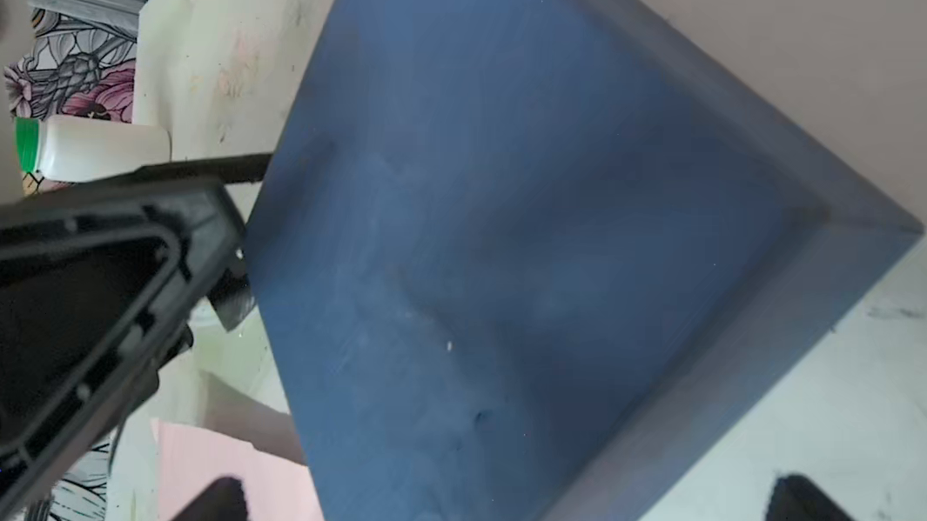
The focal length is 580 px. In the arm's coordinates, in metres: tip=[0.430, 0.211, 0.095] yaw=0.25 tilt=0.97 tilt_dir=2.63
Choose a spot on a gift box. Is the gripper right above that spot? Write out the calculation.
Gift box: at (529, 203)
Spot straight below the gripper: (532, 499)
Error right in the image: about 0.000 m
Error up in the image: about 0.046 m
Image right, in the arm's axes = (cos(yaw), sin(yaw)) = (cos(0.25), sin(0.25)) = (0.969, 0.247)
Image up, in the arm's axes = (-sin(yaw), cos(yaw)) = (-0.247, 0.969)
Move = error right * image right + error up * image up = 0.000 * (0.969, 0.247) + 0.046 * (-0.247, 0.969) = (-0.011, 0.045) m
New position = tip + move = (0.430, 0.211) + (-0.011, 0.045) = (0.419, 0.256) m
Length of the move = sqrt((-0.011)^2 + 0.045^2) = 0.046 m
Lined up (within 0.02 m)? 0.046 >= 0.02, so no
